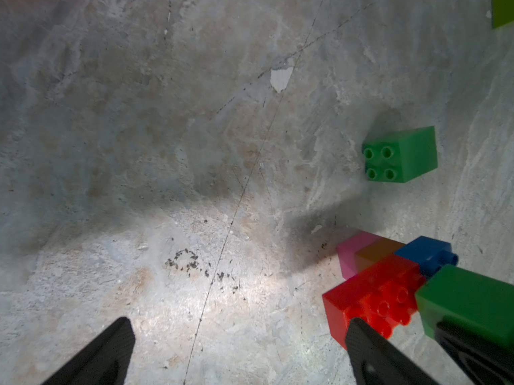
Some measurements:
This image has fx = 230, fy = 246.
For the jaws to reach the green brick at 401,155, they need to travel 12.1 cm to the right, 3.8 cm up and 10.1 cm forward.
Horizontally, the red lego brick at 376,297 is offset from the gripper to the right.
The distance between the lens and the red lego brick at 376,297 is 13.7 cm.
